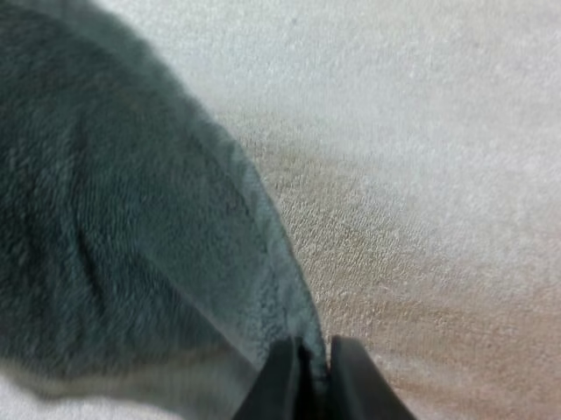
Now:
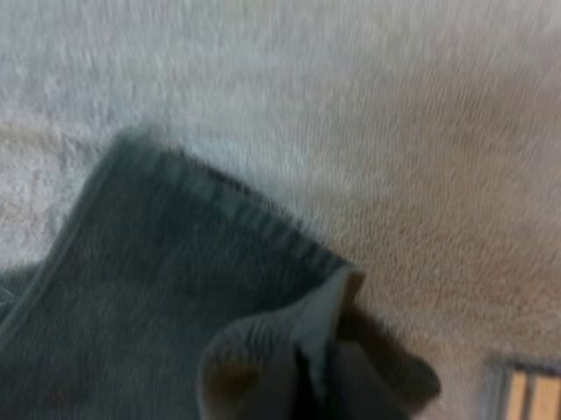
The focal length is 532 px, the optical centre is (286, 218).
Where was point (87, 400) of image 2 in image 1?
out of view
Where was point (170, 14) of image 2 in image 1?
[382, 253]
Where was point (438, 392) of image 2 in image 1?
out of view
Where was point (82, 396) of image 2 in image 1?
out of view
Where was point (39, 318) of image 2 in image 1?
out of view
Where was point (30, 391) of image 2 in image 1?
out of view
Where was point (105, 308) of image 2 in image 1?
out of view
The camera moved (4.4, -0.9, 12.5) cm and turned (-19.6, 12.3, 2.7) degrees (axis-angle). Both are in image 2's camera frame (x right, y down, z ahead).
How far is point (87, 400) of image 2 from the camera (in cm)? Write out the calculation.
Match in image 1: out of view, so can't triangulate
Estimated depth ≈ 26.1 cm
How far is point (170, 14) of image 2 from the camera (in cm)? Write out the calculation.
Match in image 1: (382, 253)
Lens distortion: small
Without the rotation = (382, 253) rotated by (19.6, -12.3, -2.7) degrees = (264, 65)
Parallax in x = 264 - 170 = 94 px
Pixels from centre = 264 - 286 = -22 px
Depth = (focal length * move right - pixels from centre * move ahead) / parallax = (532 * 4.4 - (-22) * 12.5) / 94 = (2340.8 - (-275)) / 94 = 2615.8 / 94 = 27.8 cm
